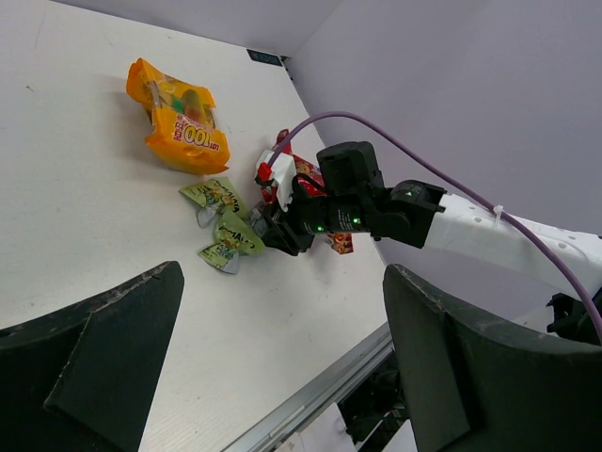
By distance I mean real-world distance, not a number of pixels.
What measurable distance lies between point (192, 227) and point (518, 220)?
43.5 centimetres

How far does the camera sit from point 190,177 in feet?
1.962

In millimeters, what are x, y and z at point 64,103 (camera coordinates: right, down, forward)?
(-319, -176, 508)

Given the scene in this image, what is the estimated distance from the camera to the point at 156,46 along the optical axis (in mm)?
668

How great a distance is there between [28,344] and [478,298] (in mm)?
868

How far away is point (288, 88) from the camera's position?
2.954 feet

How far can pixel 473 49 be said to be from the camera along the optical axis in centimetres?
70.5

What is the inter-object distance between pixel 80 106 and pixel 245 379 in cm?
45.3

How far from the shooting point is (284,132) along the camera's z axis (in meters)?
0.750

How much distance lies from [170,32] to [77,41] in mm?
197

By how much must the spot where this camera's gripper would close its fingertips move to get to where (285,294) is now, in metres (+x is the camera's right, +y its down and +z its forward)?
(-0.009, 0.093, 0.479)

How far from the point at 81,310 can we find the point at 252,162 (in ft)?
2.083

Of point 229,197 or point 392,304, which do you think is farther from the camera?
point 229,197

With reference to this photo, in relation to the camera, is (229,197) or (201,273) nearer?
(201,273)

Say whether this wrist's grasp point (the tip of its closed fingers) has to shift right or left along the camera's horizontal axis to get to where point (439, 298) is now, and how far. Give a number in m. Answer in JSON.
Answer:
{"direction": "right", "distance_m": 0.046}

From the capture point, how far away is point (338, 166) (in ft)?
1.539

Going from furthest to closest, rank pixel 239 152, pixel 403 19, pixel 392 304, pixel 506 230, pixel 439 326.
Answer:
1. pixel 403 19
2. pixel 239 152
3. pixel 506 230
4. pixel 392 304
5. pixel 439 326

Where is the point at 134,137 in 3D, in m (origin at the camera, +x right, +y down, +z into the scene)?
(-0.244, -0.141, 0.560)

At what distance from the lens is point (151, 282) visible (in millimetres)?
121

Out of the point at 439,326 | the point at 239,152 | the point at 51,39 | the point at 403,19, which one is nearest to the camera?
the point at 439,326

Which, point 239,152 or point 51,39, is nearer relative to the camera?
point 51,39

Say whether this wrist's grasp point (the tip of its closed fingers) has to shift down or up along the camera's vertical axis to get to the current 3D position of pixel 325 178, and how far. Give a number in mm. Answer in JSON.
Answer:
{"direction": "up", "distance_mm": 84}

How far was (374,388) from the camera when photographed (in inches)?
25.51

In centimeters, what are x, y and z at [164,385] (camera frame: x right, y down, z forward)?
(-15.7, 18.8, 44.4)

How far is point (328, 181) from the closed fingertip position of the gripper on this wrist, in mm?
351

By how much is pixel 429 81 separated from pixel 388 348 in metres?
0.558

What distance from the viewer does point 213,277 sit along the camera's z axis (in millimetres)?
552
